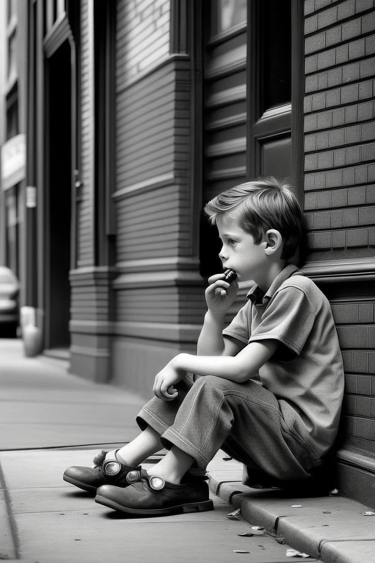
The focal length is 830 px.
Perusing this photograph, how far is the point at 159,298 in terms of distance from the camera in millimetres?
7176

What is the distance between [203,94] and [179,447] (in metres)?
4.38

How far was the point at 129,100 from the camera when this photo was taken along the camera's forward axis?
26.6 feet

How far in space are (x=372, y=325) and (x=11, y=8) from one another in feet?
68.5

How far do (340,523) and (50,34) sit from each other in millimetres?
9687

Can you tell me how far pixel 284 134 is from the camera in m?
5.01

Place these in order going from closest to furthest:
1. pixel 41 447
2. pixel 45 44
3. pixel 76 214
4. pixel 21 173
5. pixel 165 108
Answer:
pixel 41 447 → pixel 165 108 → pixel 76 214 → pixel 45 44 → pixel 21 173

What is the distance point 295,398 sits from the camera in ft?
10.6

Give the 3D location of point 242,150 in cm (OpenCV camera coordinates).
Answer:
(42, -100, 635)

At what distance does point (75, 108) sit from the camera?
959cm

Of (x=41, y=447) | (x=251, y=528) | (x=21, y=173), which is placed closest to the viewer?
(x=251, y=528)

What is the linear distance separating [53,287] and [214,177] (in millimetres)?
5633

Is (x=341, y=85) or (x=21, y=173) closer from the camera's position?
(x=341, y=85)

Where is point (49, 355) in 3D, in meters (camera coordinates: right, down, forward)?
(-1.93, 1.03, 11.57)

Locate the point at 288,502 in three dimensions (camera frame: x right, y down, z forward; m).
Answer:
(0.40, 0.88, 3.28)

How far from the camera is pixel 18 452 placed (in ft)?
15.6

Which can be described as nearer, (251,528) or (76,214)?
(251,528)

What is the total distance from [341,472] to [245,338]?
0.68 metres

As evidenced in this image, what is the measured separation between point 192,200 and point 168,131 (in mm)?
693

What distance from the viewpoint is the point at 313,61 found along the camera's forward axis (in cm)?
358

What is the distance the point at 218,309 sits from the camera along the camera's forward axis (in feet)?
11.6

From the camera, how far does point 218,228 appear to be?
3.49 m

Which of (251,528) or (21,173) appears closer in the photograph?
(251,528)
